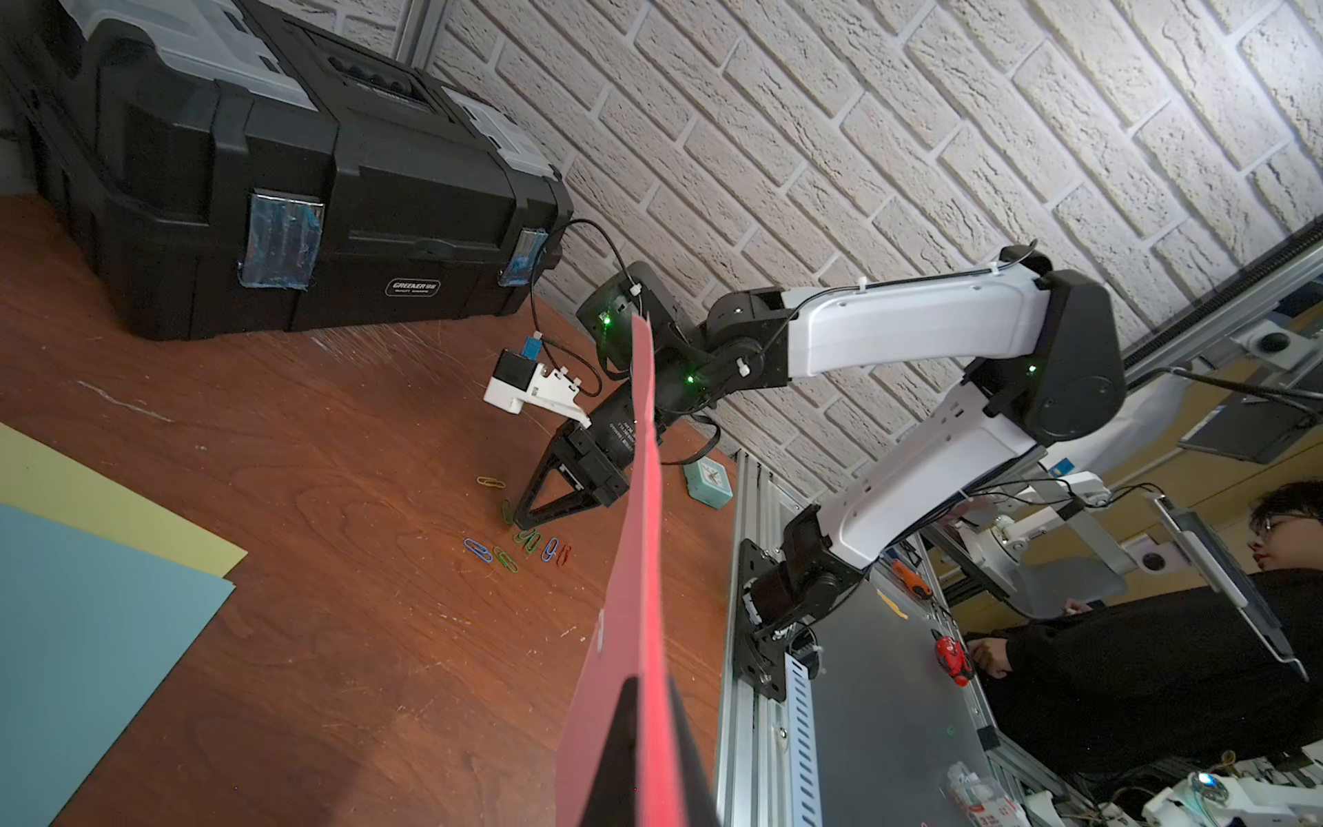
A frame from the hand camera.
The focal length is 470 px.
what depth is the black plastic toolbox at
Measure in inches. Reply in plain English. About 12.5 inches from the camera.
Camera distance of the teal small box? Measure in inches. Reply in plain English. 25.0 inches from the camera.
